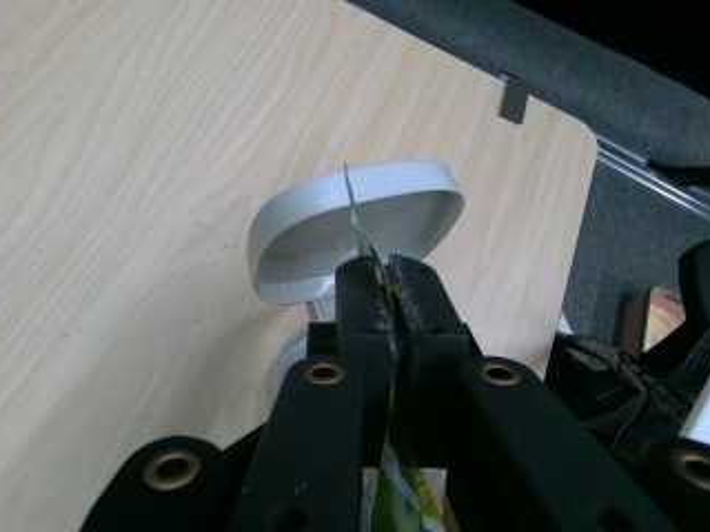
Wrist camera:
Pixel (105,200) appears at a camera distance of 0.305 m.
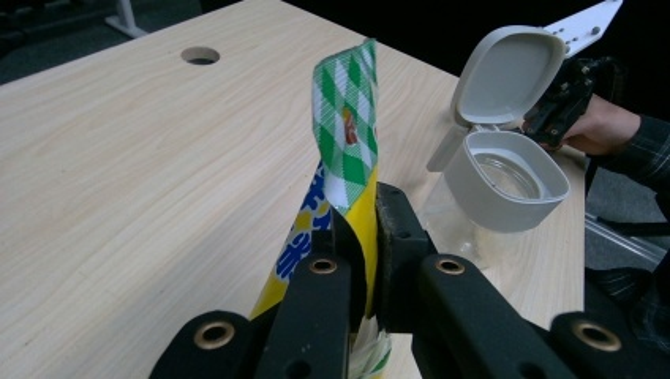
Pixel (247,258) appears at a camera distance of 0.278 m.
